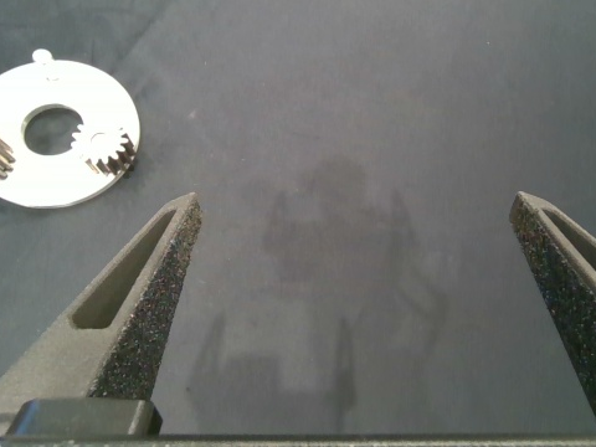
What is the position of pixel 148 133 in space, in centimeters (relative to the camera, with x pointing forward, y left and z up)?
(37.3, 13.5, 8.2)

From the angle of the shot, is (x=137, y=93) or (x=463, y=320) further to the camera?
(x=137, y=93)

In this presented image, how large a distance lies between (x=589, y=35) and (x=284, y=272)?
1.558 ft

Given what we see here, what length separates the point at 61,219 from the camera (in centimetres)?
34.3

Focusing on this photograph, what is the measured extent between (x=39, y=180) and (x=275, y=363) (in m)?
0.245

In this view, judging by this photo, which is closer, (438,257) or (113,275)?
(113,275)

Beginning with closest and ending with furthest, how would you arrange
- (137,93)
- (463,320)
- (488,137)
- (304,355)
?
(304,355) < (463,320) < (137,93) < (488,137)

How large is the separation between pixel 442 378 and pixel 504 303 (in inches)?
3.66

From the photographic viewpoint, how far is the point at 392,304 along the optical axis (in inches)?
13.87

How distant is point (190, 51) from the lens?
0.402m

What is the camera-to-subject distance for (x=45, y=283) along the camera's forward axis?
0.327 m

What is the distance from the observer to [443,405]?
33.2 cm

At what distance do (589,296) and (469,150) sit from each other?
353mm

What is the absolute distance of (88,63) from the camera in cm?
38.6

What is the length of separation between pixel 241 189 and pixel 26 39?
0.807ft

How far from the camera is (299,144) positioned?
38.7cm

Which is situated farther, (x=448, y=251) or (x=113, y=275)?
(x=448, y=251)

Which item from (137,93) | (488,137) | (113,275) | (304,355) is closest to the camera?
(113,275)

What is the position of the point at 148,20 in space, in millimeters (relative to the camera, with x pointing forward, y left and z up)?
(407, 148, 202)

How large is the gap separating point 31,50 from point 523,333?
523 millimetres

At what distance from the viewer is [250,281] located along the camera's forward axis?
345 mm

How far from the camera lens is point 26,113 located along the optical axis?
14.05 inches

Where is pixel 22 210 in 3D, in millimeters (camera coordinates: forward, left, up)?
(341, 226, 11)
